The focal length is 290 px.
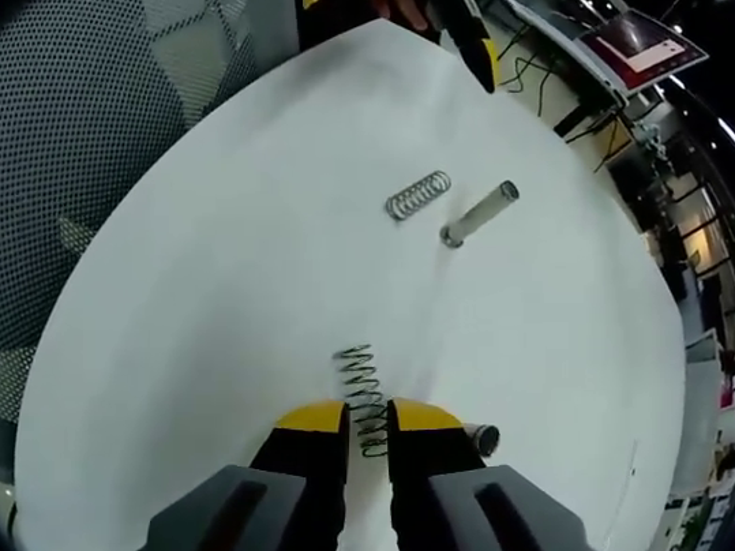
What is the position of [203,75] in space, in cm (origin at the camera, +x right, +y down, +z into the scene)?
(-11.8, -14.8, 14.9)

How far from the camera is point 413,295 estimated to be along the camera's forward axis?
15.2 cm

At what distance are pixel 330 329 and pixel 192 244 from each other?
0.078 m

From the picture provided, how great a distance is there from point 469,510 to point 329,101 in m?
0.238

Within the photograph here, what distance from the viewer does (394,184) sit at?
0.582ft

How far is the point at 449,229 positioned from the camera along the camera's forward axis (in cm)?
17.7

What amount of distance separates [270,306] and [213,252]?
38 millimetres

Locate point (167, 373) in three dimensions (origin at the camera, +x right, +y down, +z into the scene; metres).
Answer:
(-0.084, 0.041, 0.095)

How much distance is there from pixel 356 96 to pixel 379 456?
9.70 inches

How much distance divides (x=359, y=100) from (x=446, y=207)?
0.371 ft

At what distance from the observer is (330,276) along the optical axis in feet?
0.457

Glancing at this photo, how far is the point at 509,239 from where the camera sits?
202 mm

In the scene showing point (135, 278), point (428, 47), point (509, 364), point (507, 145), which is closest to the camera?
point (135, 278)

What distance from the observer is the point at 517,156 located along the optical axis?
0.874ft

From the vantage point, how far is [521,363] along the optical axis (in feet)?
0.538

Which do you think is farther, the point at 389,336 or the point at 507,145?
the point at 507,145

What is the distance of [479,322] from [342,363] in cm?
8.7

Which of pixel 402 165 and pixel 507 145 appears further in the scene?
pixel 507 145

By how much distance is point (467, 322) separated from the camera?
0.159 metres

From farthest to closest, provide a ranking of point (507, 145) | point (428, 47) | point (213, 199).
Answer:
1. point (428, 47)
2. point (507, 145)
3. point (213, 199)

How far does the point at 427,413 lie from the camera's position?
0.093m

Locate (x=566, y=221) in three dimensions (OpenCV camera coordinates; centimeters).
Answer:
(22.0, -5.9, 26.0)

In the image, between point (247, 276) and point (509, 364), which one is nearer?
point (247, 276)
